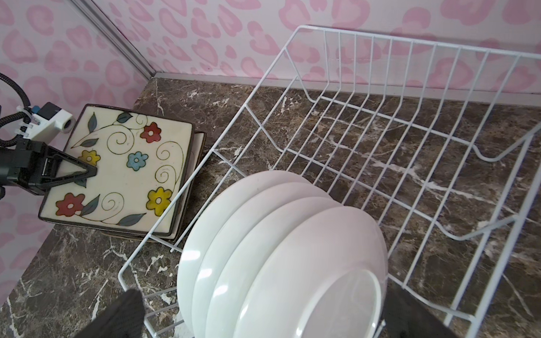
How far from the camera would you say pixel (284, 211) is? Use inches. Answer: Approx. 8.5 inches.
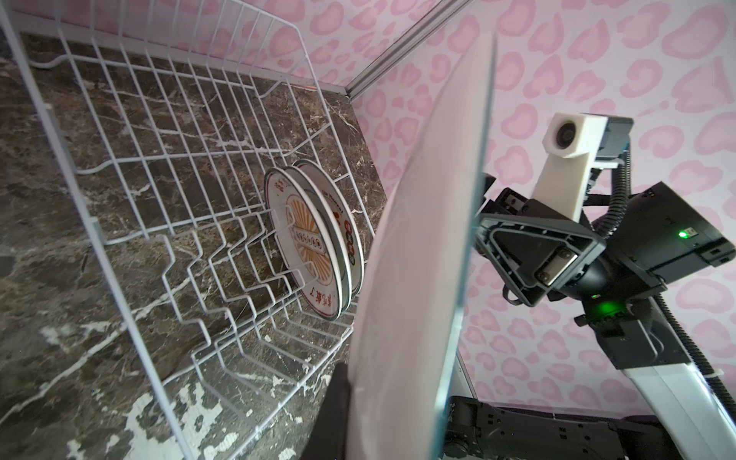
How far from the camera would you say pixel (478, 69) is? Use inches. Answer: Approx. 2.7 inches.
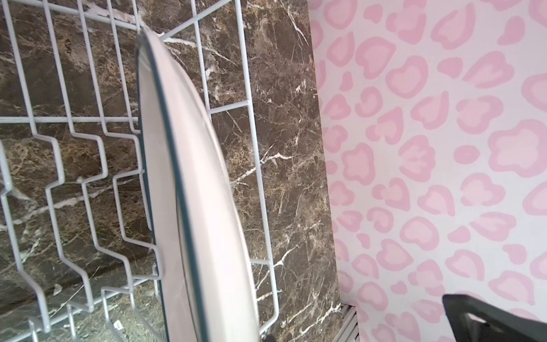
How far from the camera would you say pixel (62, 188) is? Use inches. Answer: Approx. 8.9 inches.
